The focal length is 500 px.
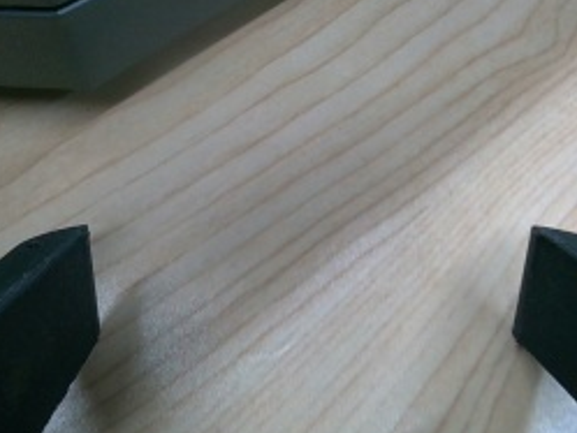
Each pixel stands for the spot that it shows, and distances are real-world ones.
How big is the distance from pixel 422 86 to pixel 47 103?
130mm

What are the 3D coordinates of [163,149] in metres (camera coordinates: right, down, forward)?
(-0.041, -0.022, 0.161)

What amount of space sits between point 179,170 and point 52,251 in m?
0.08

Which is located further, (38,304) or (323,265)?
(323,265)

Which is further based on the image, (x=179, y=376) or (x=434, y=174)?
(x=434, y=174)

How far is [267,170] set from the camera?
0.16 meters

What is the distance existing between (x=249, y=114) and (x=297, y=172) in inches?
1.11

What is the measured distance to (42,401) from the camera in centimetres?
7.6

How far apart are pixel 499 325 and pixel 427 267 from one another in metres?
0.02

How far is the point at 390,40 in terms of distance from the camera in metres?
0.19

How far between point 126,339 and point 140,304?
0.01m

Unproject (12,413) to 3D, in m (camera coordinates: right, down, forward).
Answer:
(-0.039, 0.028, 0.067)

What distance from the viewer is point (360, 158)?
6.42 inches

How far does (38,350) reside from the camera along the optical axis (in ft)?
0.24

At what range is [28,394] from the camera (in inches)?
2.84

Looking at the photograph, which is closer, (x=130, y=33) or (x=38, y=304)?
(x=38, y=304)

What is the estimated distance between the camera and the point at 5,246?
0.458 feet

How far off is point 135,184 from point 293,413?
8.2 cm

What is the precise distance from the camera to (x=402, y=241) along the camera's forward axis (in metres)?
0.15

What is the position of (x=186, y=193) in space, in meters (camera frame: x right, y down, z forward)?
(-0.031, -0.007, 0.153)

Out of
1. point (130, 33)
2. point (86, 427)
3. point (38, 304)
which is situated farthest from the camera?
point (130, 33)

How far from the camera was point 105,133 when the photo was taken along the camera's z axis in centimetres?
16.3

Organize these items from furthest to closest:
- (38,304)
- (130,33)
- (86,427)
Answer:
(130,33) → (86,427) → (38,304)
